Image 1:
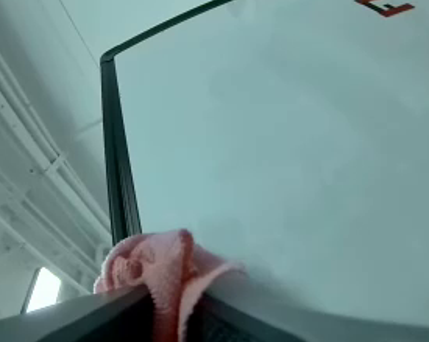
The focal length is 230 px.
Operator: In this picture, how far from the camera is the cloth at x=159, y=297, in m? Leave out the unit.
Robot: 0.1
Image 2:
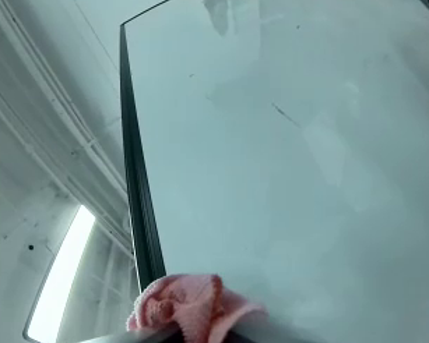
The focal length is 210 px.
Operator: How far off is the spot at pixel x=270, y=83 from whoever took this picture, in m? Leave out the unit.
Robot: 0.2
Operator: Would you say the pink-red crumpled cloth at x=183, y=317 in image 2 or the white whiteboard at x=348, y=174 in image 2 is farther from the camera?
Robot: white whiteboard
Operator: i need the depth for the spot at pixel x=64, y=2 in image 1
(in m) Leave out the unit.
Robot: 1.3
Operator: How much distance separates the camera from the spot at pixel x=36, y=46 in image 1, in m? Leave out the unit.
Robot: 1.4
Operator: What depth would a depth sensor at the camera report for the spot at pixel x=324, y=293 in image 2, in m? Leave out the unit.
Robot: 0.1
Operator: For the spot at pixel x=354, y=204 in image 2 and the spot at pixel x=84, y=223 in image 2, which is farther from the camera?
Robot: spot at pixel x=84, y=223 in image 2
